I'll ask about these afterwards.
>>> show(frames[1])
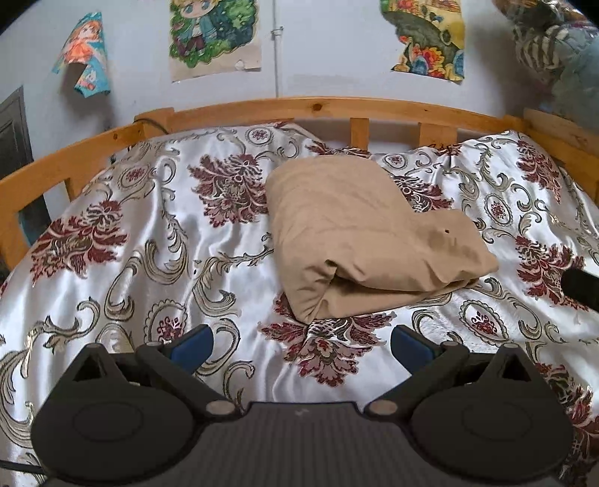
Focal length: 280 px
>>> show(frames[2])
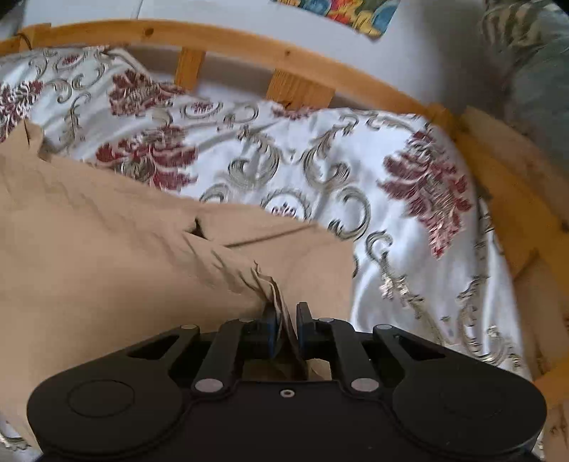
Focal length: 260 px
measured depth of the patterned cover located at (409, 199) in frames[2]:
28.2 cm
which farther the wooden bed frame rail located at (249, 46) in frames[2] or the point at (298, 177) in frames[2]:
the wooden bed frame rail located at (249, 46) in frames[2]
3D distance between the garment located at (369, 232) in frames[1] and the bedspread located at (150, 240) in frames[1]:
24.5 cm
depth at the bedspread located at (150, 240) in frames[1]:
28.2 cm
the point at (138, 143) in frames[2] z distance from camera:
29.4 cm
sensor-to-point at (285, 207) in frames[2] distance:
28.8 cm
